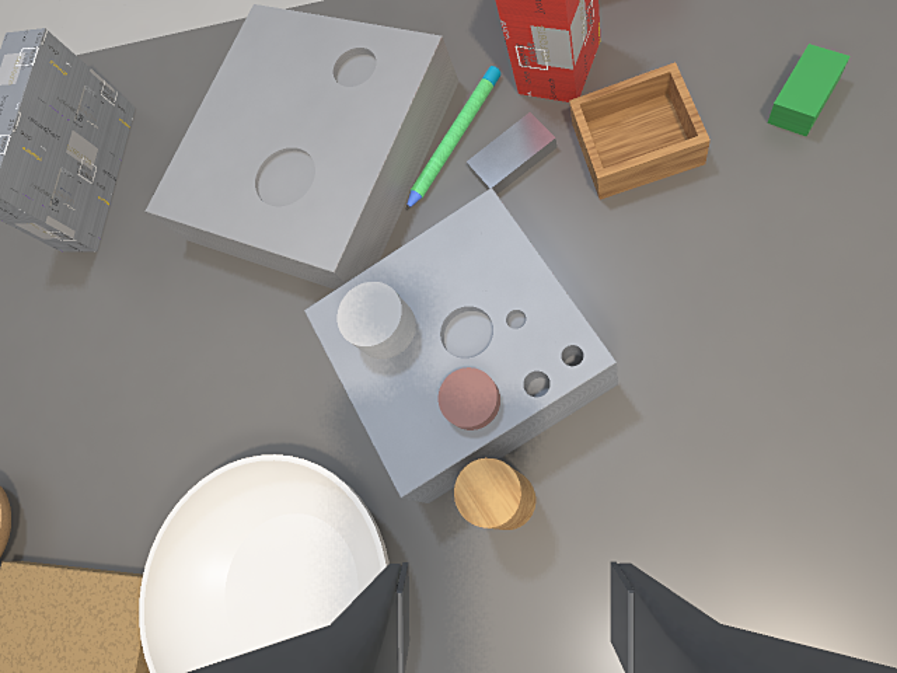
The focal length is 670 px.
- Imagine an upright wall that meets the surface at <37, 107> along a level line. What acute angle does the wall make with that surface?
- 0°
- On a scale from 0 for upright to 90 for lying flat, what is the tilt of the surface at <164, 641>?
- 22°
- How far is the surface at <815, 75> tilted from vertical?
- 90°
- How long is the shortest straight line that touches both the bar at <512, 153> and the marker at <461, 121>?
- 0.8 inches
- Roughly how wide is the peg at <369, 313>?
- 1.7 inches
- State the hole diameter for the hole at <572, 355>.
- 0.5 inches
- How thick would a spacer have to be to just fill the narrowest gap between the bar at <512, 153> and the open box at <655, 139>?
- 0.6 inches
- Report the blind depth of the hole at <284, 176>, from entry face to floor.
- 0.2 inches
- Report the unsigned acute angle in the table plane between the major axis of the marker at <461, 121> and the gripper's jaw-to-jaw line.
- 57°
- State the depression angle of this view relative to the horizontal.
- 68°
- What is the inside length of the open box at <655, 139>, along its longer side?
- 2.6 inches
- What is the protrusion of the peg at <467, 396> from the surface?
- 0.5 inches
